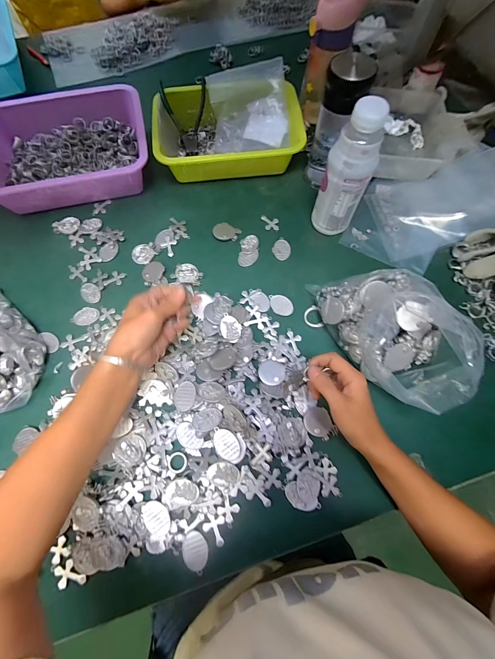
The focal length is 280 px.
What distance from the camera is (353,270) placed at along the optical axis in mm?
497

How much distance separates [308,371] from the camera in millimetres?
336

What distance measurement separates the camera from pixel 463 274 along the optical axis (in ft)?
1.603

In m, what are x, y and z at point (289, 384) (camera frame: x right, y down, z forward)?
(0.061, 0.080, 0.412)

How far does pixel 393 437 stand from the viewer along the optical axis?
0.416 metres

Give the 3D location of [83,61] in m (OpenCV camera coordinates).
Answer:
(-0.392, -0.639, 0.672)

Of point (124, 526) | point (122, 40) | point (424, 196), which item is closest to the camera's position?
point (124, 526)

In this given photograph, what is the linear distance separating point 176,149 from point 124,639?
1.187 metres

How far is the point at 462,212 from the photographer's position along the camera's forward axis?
495 millimetres

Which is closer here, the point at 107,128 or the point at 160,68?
the point at 107,128

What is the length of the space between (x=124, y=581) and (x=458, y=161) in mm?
837

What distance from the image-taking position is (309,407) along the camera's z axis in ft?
1.326

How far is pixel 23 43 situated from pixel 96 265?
2.176 feet

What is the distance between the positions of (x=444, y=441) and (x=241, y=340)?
32.6cm

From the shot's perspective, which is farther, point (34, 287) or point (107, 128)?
point (107, 128)

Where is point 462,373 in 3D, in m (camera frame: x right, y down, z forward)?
(0.259, 0.054, 0.352)

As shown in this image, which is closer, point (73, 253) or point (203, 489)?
point (203, 489)

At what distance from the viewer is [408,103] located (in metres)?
0.616

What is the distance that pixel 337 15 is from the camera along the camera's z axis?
18.12 inches

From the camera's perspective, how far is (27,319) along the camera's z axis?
451mm

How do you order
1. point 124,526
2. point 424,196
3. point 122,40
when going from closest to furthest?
point 124,526 → point 424,196 → point 122,40

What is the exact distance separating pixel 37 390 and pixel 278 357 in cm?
36.5

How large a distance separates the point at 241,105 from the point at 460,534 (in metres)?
0.740
